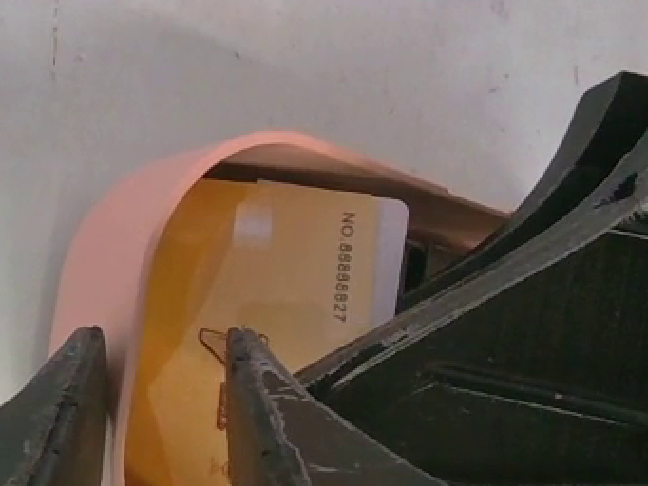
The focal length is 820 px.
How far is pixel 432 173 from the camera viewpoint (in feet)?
0.888

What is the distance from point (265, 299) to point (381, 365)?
0.131 feet

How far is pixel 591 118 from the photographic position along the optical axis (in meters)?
0.203

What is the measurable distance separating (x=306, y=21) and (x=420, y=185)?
6.7 cm

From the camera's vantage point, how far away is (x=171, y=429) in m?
0.179

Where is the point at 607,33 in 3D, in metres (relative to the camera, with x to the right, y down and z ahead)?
(0.109, -0.083, 0.349)

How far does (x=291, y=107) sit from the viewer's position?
230mm

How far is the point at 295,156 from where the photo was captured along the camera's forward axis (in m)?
0.178

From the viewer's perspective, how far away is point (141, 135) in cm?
19.5

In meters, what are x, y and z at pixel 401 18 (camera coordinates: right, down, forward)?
(0.023, -0.070, 0.263)

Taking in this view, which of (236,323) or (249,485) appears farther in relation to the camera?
(236,323)

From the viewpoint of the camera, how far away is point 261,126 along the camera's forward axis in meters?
0.222

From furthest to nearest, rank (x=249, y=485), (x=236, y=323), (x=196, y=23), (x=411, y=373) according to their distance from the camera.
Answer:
(x=196, y=23) > (x=236, y=323) > (x=411, y=373) > (x=249, y=485)

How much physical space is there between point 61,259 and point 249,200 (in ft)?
0.147

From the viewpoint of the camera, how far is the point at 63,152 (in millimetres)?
180

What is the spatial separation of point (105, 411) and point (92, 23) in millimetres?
98

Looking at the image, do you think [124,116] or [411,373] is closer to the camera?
[411,373]

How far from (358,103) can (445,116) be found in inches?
1.57

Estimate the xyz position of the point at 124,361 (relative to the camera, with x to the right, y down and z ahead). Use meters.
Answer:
(-0.038, 0.022, 0.150)

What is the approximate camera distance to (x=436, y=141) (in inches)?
10.72

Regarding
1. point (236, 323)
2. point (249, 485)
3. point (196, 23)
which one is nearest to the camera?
point (249, 485)
